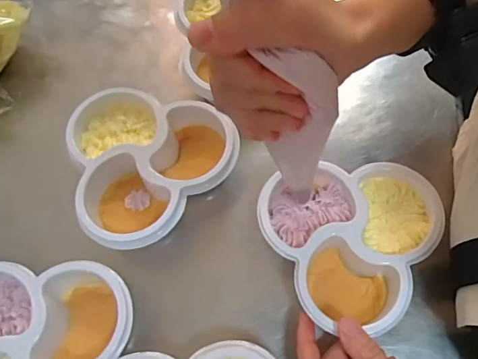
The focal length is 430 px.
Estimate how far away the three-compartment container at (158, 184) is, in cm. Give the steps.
Opposite edges: (66, 146), (240, 146)
Real size ≈ 15.3 cm
Apparent size = 240 - 66 = 174 px
Distance from the camera = focal length × real size / apparent size = 430 × 15.3 / 174 = 37.8 cm
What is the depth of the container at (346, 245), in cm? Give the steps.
Opposite edges: (258, 224), (445, 224)
Real size ≈ 15.2 cm
Apparent size = 445 - 258 = 187 px
Distance from the camera = focal length × real size / apparent size = 430 × 15.2 / 187 = 35.0 cm
